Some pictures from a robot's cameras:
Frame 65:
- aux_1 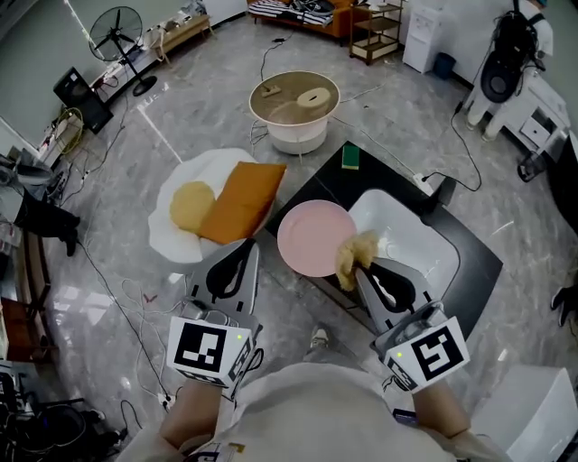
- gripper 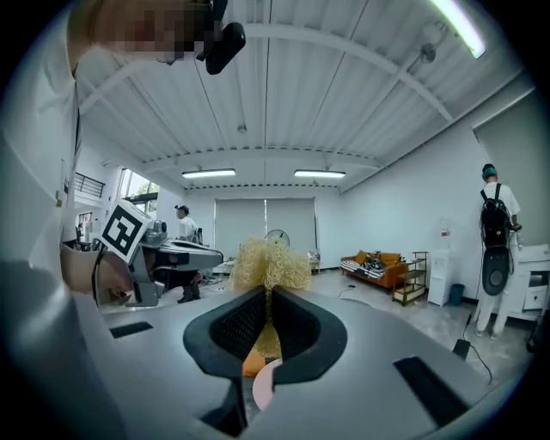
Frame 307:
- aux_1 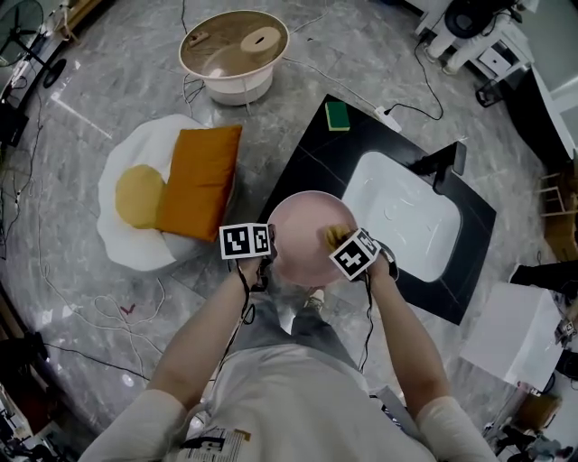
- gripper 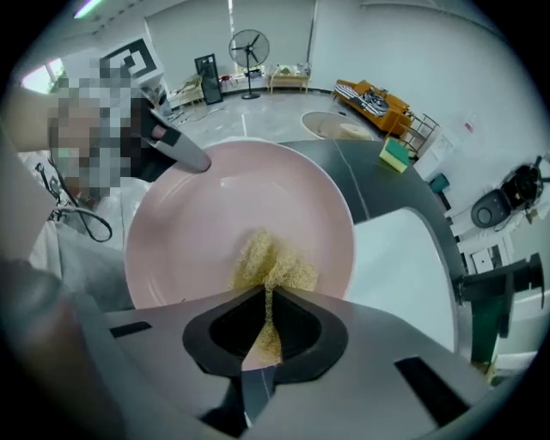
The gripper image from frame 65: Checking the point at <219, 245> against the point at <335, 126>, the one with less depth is the point at <335, 126>.
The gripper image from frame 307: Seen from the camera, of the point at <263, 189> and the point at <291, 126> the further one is the point at <291, 126>.
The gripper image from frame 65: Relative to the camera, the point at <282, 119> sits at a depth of 1.56 meters.
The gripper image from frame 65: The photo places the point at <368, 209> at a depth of 2.98 meters.
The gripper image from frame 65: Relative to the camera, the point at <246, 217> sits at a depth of 3.97 meters.
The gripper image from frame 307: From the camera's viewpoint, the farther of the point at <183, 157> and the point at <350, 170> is the point at <350, 170>.
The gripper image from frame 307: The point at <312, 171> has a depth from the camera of 0.13 meters.
